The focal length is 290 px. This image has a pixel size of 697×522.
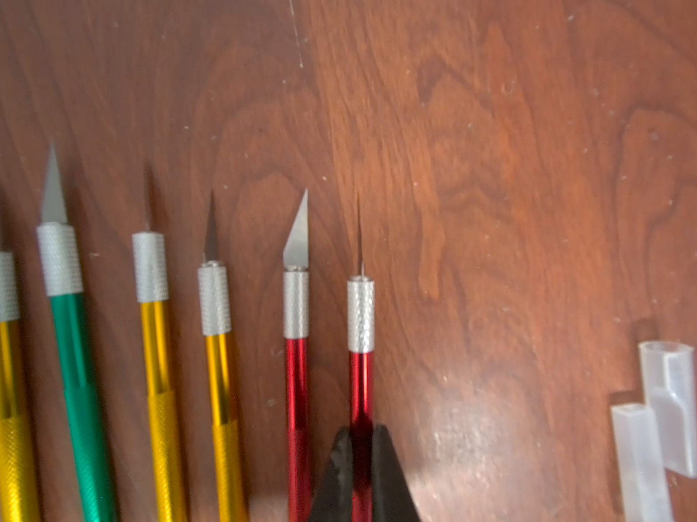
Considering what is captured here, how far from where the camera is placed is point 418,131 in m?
0.104

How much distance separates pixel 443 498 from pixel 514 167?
115 mm

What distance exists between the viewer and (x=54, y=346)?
0.334ft

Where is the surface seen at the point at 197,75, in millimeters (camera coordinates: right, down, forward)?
(-51, -58, 104)

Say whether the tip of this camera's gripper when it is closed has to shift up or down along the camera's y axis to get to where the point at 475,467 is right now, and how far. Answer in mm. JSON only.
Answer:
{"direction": "down", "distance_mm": 17}

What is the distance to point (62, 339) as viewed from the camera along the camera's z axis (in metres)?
0.096

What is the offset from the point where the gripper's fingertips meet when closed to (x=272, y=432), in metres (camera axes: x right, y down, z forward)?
(-0.031, 0.003, 0.008)

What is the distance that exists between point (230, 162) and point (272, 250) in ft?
0.102

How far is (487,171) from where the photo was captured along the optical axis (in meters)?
0.103

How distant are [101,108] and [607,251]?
0.182 meters

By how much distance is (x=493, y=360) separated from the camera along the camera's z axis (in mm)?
103

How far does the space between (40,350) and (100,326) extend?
20 millimetres

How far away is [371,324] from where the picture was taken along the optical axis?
0.098 metres

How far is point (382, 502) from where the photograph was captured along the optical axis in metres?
0.062

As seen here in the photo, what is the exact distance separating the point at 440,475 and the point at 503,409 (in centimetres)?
3.2

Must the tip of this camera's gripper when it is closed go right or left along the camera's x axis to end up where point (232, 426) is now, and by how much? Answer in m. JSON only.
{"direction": "left", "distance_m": 0.043}

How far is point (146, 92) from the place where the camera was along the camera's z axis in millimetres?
104

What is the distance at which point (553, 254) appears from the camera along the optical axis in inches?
4.06

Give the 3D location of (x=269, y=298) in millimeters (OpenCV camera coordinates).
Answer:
(-27, 12, 102)

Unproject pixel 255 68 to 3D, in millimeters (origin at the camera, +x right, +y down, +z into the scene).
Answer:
(-31, -61, 104)

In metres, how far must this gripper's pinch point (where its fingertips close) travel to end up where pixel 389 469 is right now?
0.024

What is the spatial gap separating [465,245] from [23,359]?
0.154 m
